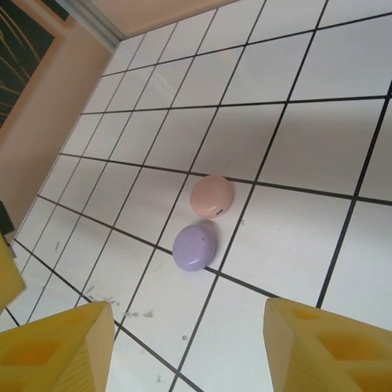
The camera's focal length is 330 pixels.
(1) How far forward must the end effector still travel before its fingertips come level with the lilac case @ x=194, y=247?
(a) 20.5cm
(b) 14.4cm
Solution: (a) 20.5cm
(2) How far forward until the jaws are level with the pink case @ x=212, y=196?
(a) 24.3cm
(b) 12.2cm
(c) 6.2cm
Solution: (a) 24.3cm
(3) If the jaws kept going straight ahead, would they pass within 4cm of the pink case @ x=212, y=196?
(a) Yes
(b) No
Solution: (b) No
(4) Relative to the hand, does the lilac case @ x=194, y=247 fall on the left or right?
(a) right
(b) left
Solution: (a) right
